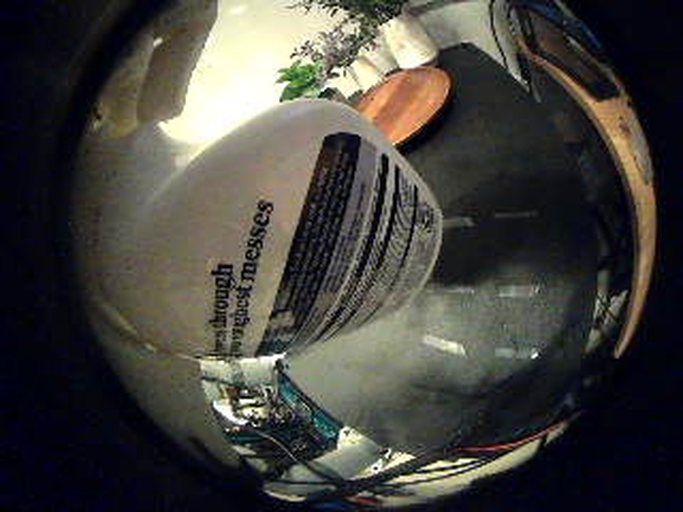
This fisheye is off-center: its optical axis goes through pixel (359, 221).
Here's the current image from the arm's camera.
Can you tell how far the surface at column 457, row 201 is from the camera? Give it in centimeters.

about 17.8 cm

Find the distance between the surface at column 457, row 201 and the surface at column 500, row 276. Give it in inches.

about 3.9 in

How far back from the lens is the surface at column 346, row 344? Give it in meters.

about 0.199 m

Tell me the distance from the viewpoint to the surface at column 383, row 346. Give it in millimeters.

about 169 mm

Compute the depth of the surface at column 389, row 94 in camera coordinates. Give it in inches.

about 11.5 in

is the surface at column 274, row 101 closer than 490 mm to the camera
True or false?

false

